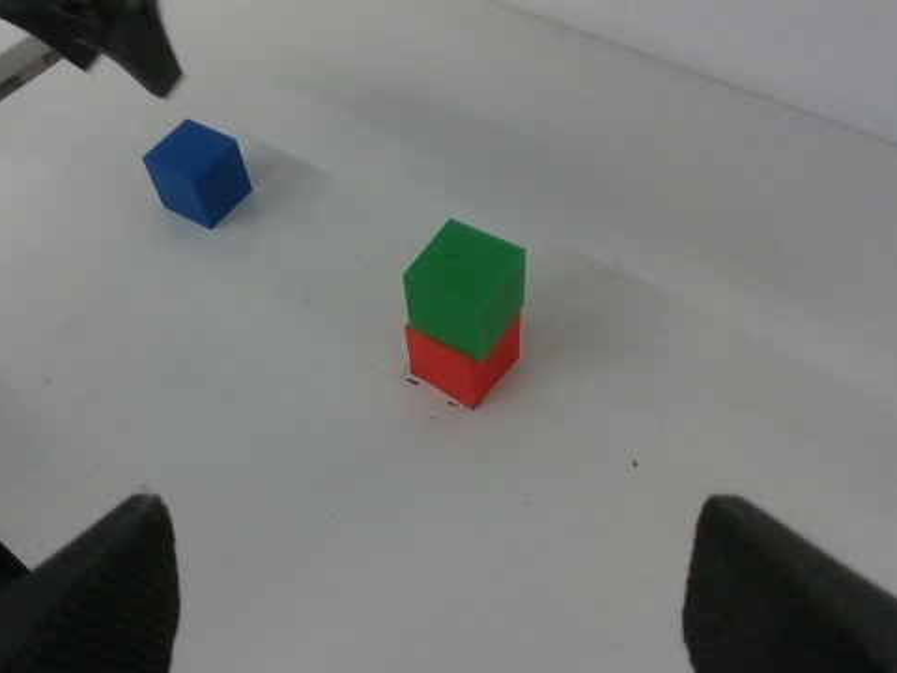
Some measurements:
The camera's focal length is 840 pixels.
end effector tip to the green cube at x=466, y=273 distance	13.5in.
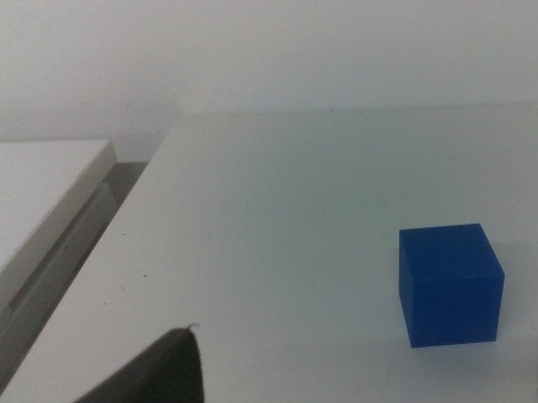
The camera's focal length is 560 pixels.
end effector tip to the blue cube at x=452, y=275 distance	7.1in.
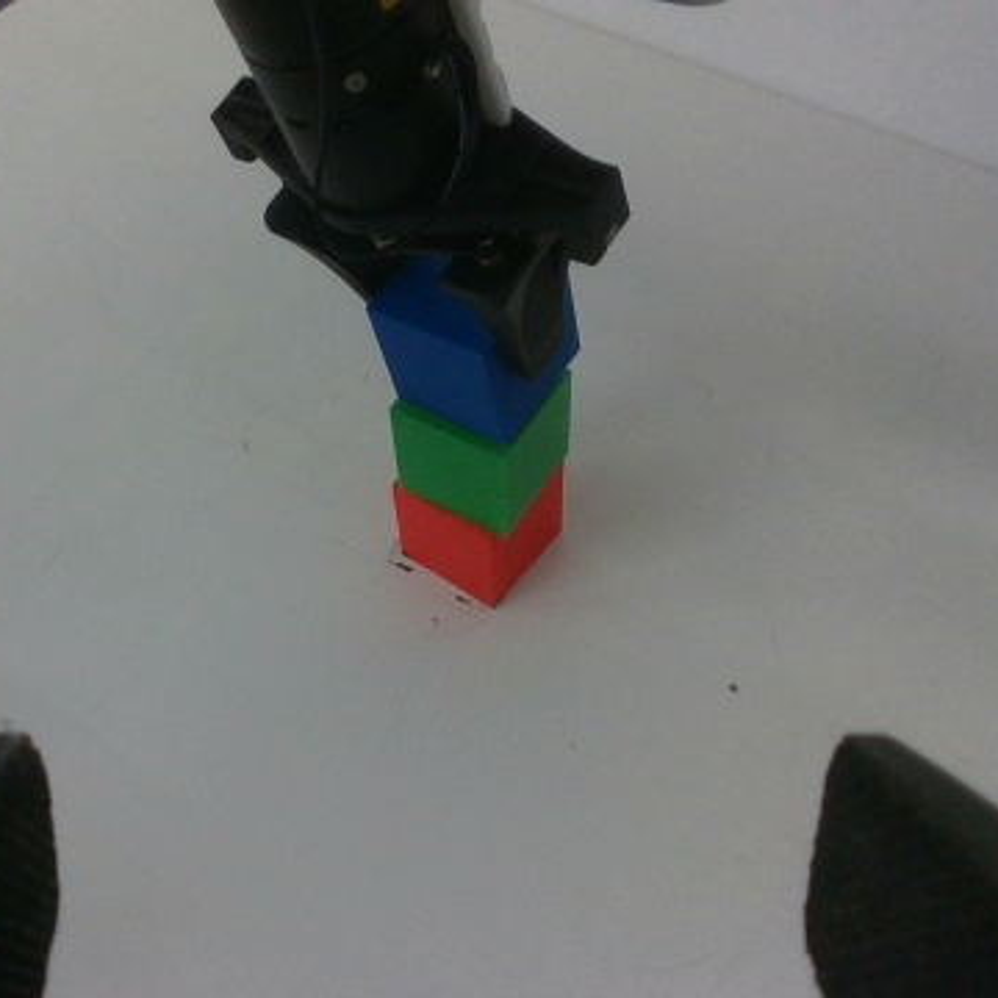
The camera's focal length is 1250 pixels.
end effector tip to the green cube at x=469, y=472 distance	13.7in.
